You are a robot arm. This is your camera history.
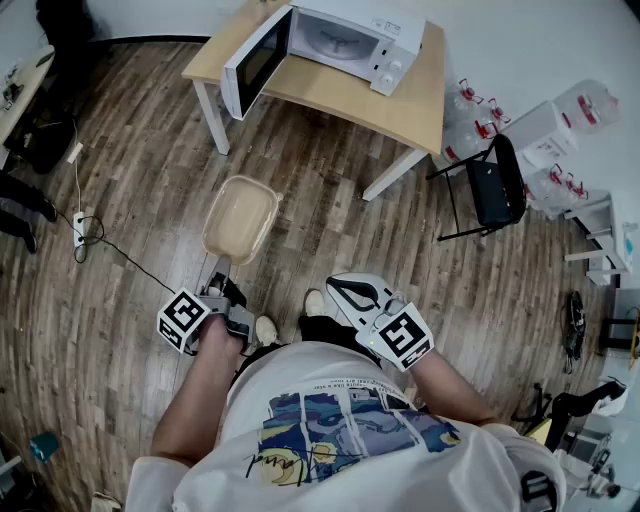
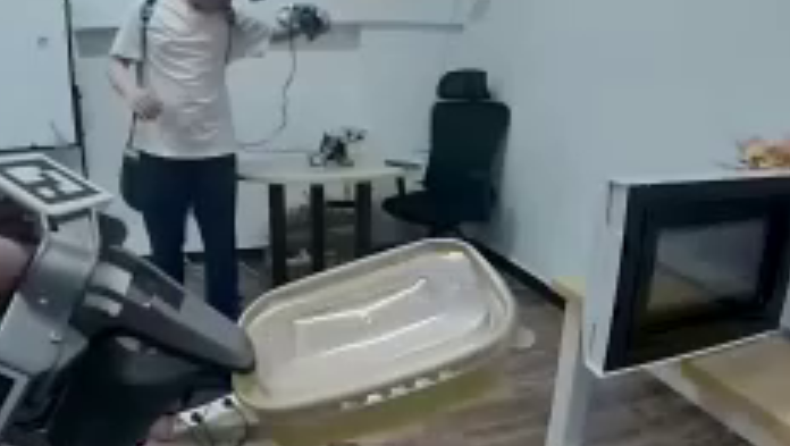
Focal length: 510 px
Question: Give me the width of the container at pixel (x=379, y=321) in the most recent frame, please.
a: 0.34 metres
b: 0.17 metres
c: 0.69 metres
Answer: b

